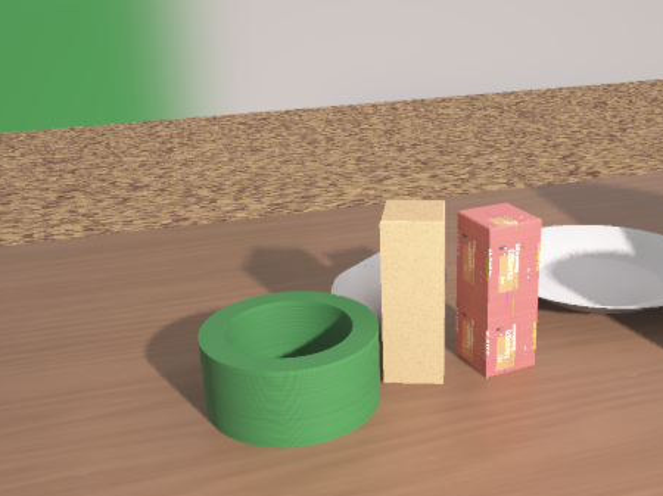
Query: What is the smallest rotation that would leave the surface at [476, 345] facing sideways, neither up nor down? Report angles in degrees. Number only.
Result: 0
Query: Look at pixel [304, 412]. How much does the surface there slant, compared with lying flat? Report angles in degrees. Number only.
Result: 90
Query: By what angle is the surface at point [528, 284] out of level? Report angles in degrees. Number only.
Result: 90
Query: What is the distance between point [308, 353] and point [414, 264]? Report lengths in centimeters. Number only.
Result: 10.2
